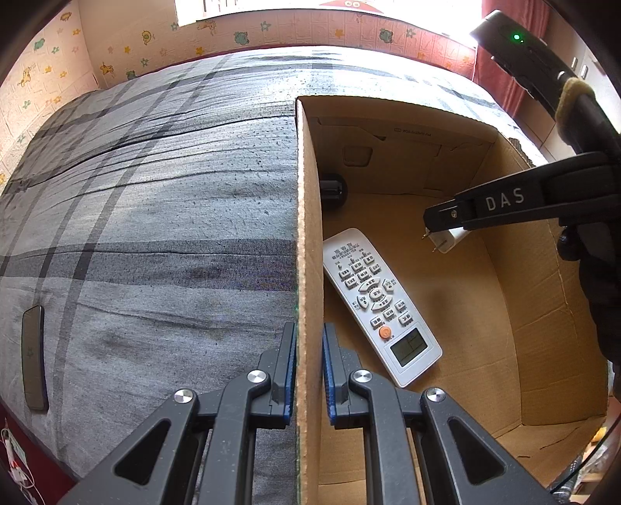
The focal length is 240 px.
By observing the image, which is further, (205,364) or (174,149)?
(174,149)

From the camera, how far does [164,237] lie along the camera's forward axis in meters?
0.229

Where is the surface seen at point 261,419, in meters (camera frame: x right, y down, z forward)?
(-0.015, 0.049, 0.066)

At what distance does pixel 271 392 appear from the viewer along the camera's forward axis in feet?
0.246

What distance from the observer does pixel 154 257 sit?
0.715ft

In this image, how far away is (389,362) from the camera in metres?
0.160

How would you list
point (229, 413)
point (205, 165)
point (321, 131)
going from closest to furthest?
point (229, 413)
point (321, 131)
point (205, 165)

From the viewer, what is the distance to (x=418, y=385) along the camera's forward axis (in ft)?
0.533

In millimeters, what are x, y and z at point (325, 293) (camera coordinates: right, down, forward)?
(16, 21, 198)

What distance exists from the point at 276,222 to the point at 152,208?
16.8cm

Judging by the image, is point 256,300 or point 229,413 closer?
point 229,413

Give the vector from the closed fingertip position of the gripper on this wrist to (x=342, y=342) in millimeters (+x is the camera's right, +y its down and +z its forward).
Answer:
(28, 22, 47)

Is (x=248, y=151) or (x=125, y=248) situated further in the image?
(x=248, y=151)

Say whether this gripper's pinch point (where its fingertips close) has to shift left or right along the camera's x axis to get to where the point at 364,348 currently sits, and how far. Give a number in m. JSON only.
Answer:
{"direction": "right", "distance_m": 0.045}

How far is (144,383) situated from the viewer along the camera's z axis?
156mm

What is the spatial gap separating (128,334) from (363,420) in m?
0.218

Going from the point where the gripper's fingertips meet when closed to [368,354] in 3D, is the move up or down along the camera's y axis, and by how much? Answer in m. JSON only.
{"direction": "down", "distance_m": 0.032}

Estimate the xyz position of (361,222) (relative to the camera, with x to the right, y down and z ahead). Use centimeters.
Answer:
(5.6, -4.7, 23.7)

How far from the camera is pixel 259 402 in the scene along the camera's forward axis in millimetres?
71

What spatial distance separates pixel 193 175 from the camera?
0.278 meters

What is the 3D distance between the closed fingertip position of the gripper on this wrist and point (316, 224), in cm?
5.9

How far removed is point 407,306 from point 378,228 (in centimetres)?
9.1

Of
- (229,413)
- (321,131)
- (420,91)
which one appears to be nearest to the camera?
(229,413)

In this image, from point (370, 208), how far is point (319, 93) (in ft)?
1.053

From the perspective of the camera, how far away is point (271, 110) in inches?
13.72

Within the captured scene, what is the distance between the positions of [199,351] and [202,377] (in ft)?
0.071

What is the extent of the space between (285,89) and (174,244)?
39.9 centimetres
